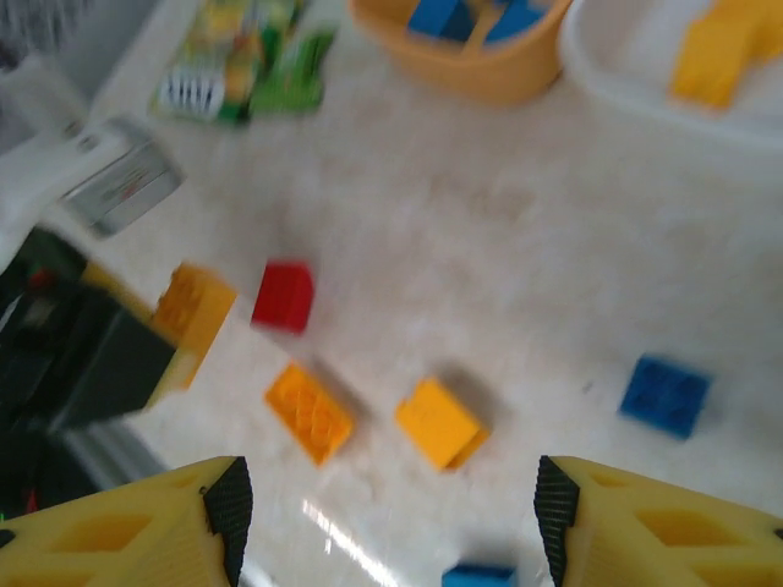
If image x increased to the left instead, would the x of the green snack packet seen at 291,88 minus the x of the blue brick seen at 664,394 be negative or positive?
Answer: positive
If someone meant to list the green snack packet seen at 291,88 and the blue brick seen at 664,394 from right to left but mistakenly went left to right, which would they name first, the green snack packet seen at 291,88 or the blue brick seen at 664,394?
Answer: the green snack packet
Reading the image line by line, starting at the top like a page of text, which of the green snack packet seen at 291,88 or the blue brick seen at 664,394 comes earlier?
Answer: the green snack packet
